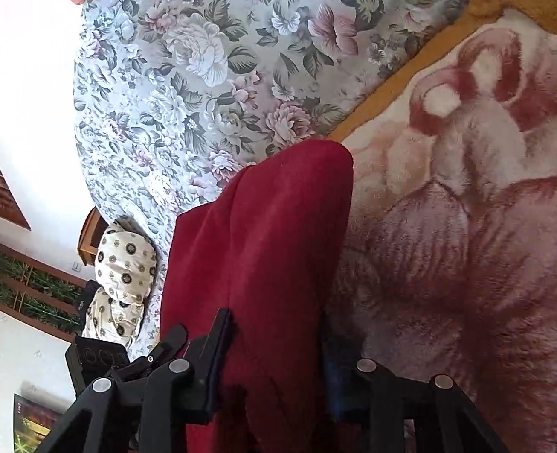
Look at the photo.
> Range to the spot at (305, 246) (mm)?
Estimated at 98 mm.
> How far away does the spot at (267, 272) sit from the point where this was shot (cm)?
Somewhere near 9.5 cm.
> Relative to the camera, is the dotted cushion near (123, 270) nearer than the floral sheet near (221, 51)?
no
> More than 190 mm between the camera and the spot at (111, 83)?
yes
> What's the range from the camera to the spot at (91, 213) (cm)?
It's about 121.0 cm away.
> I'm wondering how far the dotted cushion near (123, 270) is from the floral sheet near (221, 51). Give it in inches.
It comes to 28.0 in.
